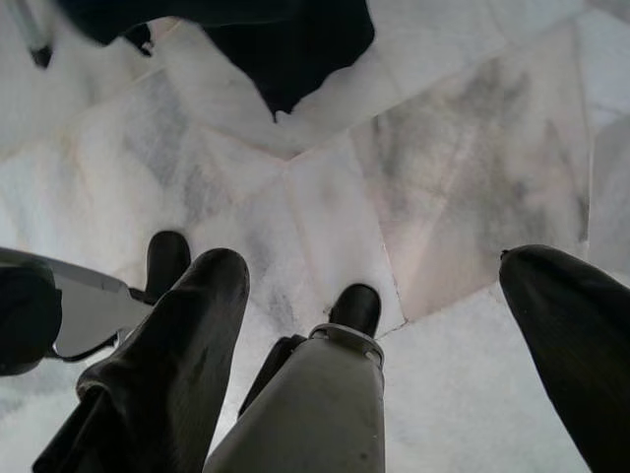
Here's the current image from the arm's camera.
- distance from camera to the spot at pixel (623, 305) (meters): 0.067
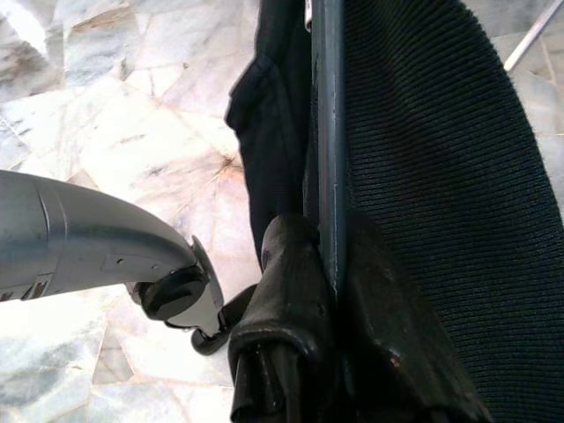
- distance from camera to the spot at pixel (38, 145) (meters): 1.086
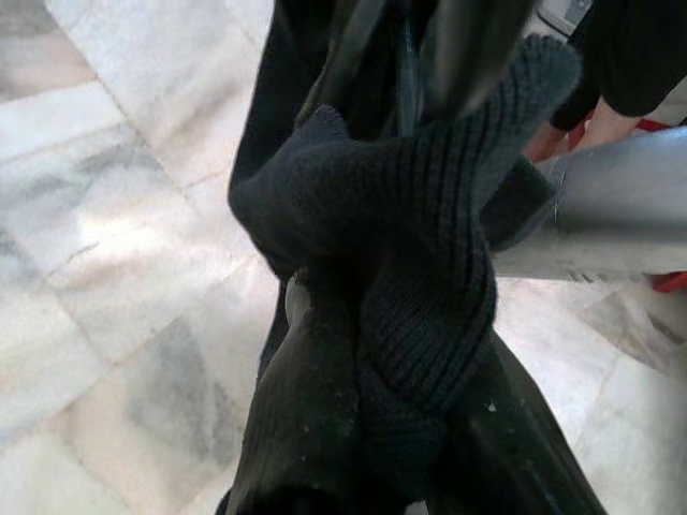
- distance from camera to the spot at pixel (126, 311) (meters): 0.740
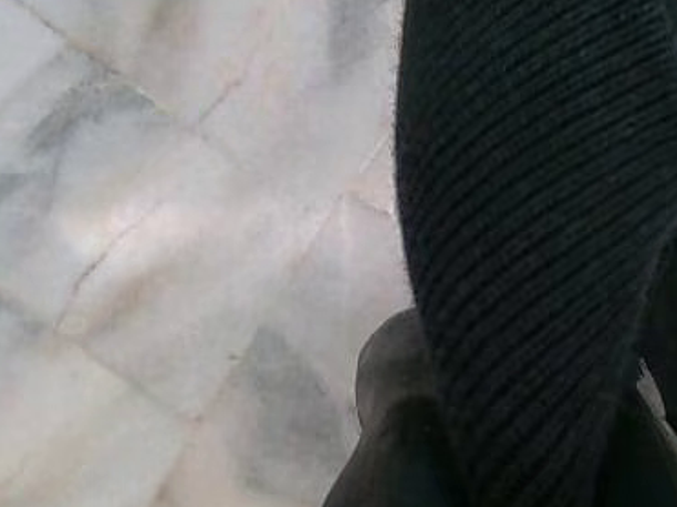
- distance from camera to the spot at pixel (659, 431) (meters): 0.058
